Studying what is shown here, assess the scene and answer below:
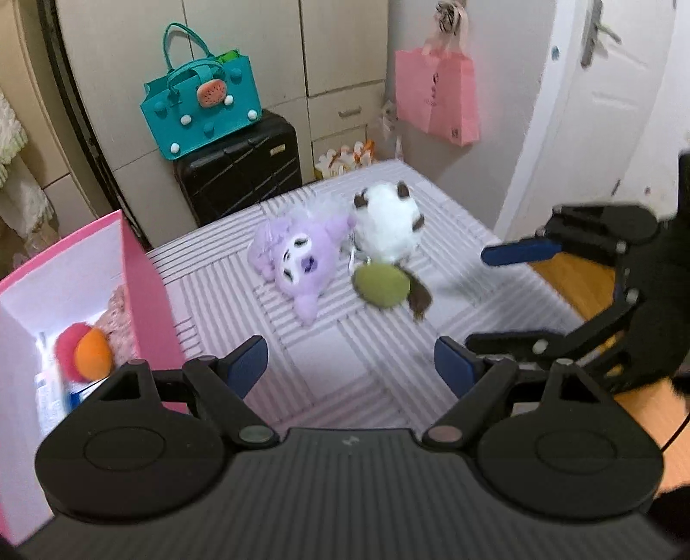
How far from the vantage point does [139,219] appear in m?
0.937

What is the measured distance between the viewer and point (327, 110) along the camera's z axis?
1.101 meters

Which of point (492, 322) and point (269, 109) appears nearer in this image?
point (492, 322)

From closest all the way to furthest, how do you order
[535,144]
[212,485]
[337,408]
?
[212,485] → [337,408] → [535,144]

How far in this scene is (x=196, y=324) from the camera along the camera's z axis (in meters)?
0.295

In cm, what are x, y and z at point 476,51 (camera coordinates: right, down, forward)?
(35.9, -60.1, 70.0)

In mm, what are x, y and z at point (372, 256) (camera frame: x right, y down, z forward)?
(25, -9, 327)

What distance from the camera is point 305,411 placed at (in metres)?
0.244

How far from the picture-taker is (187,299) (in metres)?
0.314

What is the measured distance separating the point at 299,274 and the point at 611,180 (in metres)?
1.575

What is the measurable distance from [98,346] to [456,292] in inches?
14.17

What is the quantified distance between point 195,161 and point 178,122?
0.383 feet

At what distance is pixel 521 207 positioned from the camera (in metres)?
0.940

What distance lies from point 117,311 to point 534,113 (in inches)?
35.98

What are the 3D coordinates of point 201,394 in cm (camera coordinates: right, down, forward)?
(-4.0, 3.5, 7.6)

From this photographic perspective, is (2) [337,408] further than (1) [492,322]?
No

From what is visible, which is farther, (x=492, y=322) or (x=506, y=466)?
(x=492, y=322)

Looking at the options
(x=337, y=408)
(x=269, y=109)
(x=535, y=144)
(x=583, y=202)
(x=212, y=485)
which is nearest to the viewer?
(x=212, y=485)

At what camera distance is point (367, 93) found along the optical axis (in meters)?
1.133

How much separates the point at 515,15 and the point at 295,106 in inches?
30.46

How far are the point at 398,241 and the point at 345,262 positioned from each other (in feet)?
0.216

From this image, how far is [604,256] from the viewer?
0.517ft

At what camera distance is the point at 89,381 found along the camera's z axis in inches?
8.78
